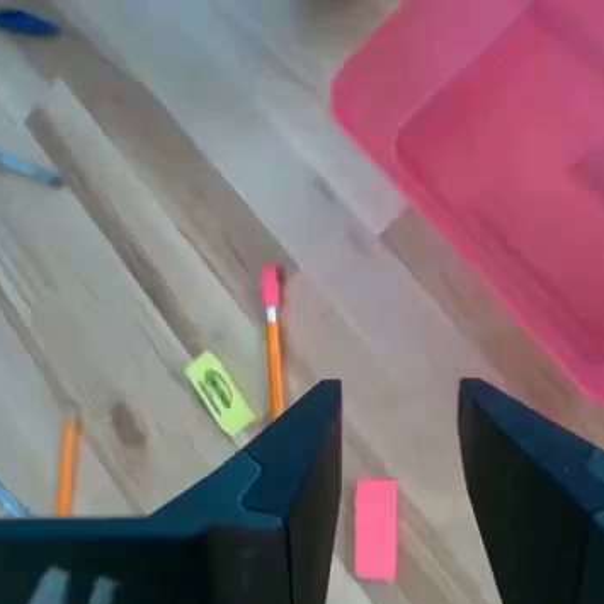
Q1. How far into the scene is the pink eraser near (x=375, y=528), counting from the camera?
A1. Approximately 29.1 cm.

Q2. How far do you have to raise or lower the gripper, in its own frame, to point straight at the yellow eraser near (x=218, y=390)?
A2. Down by 10.5 cm.

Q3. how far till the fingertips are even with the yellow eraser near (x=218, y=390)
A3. Approximately 19.3 cm.

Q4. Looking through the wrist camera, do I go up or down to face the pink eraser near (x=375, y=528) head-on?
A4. Down.

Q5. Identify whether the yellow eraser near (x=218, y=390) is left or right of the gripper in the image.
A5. Left.

